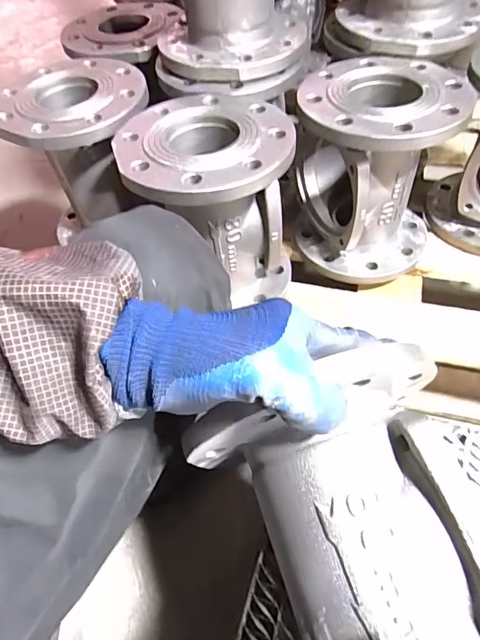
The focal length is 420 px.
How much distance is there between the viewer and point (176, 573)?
56.1 centimetres

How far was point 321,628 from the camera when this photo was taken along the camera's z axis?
0.775 feet

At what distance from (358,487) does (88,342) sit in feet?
0.572

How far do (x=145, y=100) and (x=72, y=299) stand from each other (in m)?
0.417

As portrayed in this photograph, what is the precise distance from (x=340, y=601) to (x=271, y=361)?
14.5 centimetres

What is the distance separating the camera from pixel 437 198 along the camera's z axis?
25.45 inches

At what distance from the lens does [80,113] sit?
499mm

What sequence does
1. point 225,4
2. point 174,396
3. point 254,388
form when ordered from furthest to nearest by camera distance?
1. point 225,4
2. point 174,396
3. point 254,388

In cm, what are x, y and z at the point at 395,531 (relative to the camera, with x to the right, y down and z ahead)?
(8.8, 12.0, 23.5)

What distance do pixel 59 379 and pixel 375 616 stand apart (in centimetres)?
20.8

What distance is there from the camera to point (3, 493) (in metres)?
0.261

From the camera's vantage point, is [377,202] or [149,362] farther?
[377,202]

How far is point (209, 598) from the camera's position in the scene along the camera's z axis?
535 mm

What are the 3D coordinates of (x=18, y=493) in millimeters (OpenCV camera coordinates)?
(-140, 110, 265)

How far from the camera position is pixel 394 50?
0.513 metres

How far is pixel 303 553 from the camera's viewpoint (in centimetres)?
25.0

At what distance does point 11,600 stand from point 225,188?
357 millimetres

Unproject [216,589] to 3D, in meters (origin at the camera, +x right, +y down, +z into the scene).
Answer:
(-0.031, 0.348, 0.539)

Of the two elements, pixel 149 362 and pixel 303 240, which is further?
pixel 303 240

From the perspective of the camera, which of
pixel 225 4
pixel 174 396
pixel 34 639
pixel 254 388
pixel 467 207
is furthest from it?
pixel 467 207

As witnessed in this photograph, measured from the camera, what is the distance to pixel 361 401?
0.900 feet

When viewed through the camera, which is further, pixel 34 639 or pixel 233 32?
pixel 233 32

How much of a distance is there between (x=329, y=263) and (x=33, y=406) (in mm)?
470
